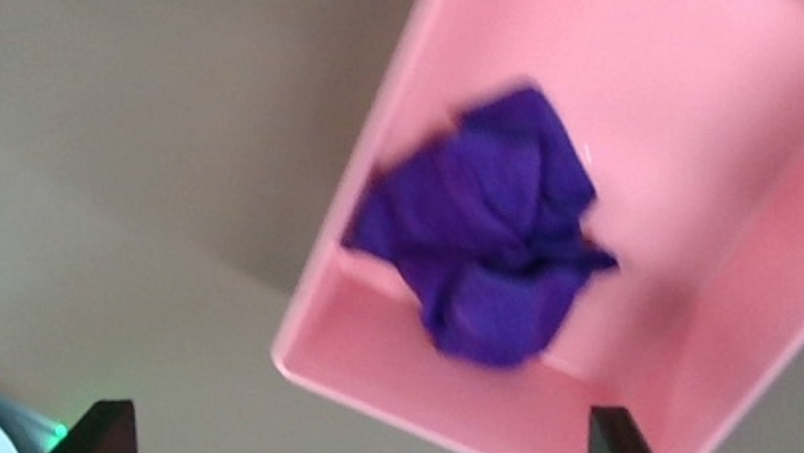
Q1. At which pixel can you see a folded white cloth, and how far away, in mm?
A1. There isn't a folded white cloth in this view.

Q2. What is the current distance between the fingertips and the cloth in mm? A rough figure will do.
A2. 314 millimeters.

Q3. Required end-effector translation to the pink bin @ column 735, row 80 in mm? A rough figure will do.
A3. Go 193 millimeters right, 63 millimeters up and 283 millimeters forward.

